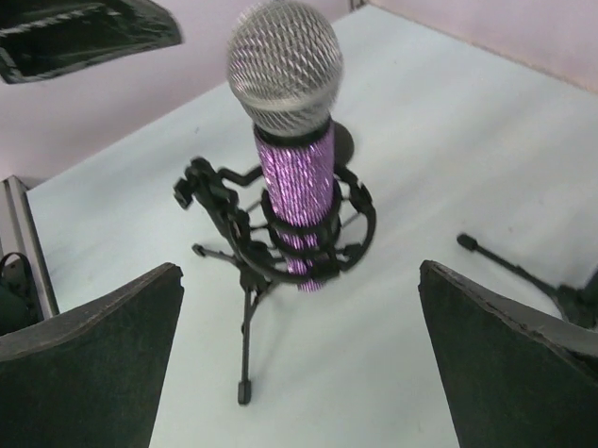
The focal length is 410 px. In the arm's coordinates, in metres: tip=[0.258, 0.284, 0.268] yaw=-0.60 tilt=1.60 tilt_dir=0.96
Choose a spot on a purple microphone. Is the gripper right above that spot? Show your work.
Purple microphone: at (295, 194)
Spot straight below the gripper: (360, 439)
Gap right in the image: about -0.010 m
Gap up in the image: about 0.075 m
Image right, in the arm's axes = (cos(yaw), sin(yaw)) = (cos(-0.60), sin(-0.60)) = (0.825, -0.565)
Image up, in the arm's axes = (-sin(yaw), cos(yaw)) = (0.565, 0.825)
Move = gap right * image right + gap up * image up = -0.010 * (0.825, -0.565) + 0.075 * (0.565, 0.825) = (0.034, 0.068) m
Goal = tip + move = (0.258, 0.284) + (0.034, 0.068) = (0.292, 0.352) m
Length of the move = sqrt(0.034^2 + 0.068^2) = 0.076 m
Lined up (within 0.02 m)? 0.076 >= 0.02, so no
